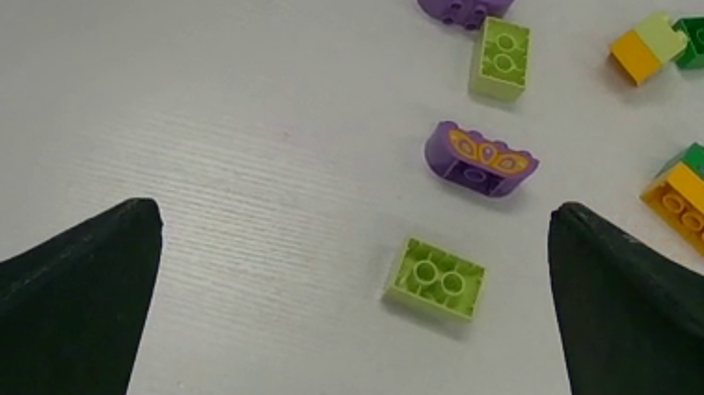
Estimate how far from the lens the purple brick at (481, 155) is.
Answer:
Roughly 16.4 inches
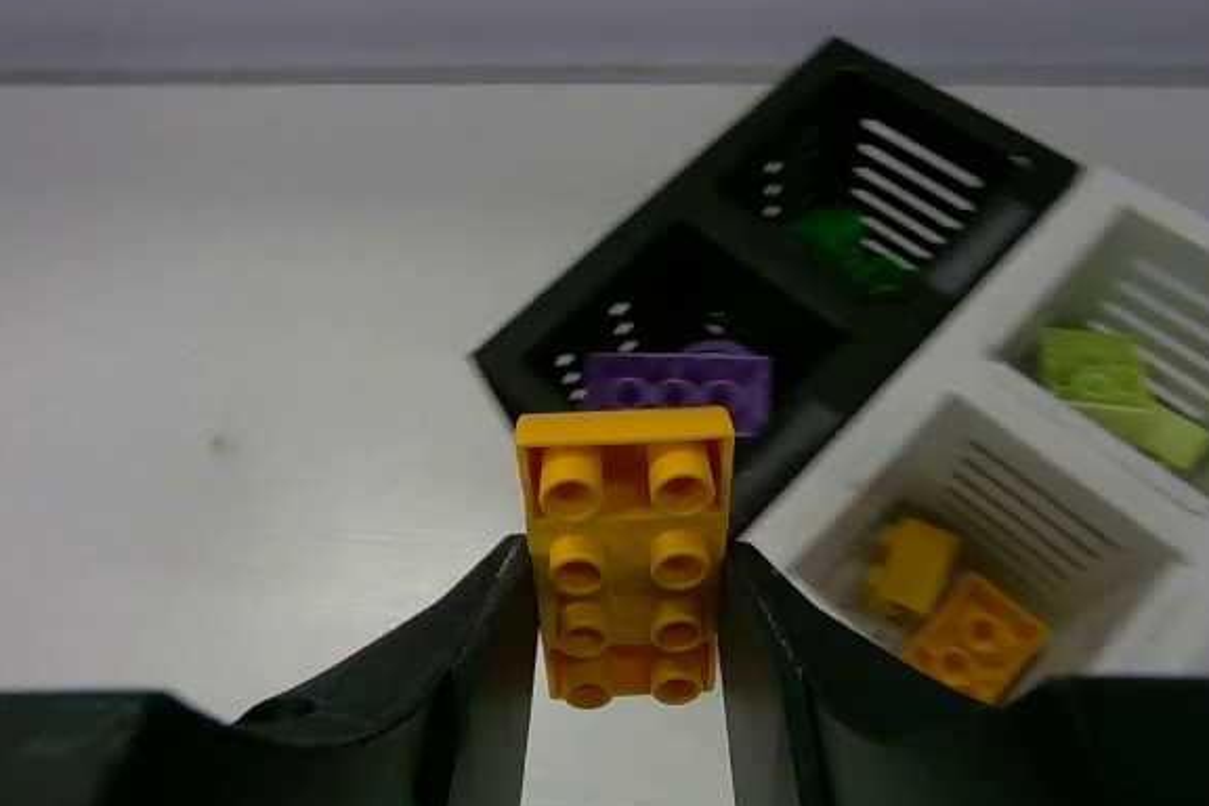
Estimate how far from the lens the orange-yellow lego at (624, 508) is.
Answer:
Roughly 4.9 inches
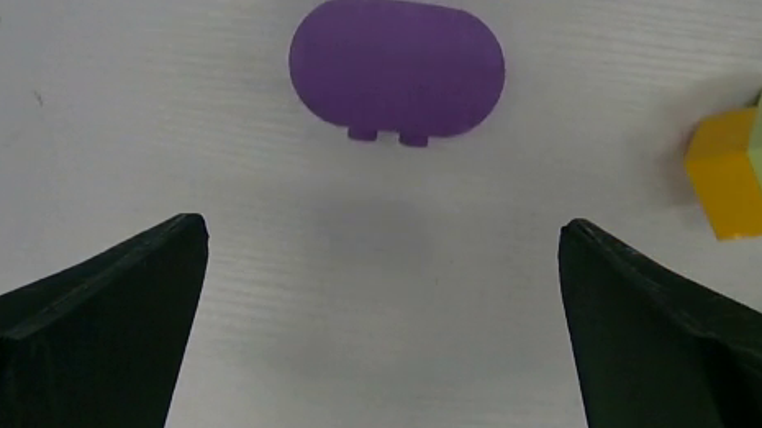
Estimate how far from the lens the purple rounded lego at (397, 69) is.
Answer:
Roughly 7.2 inches
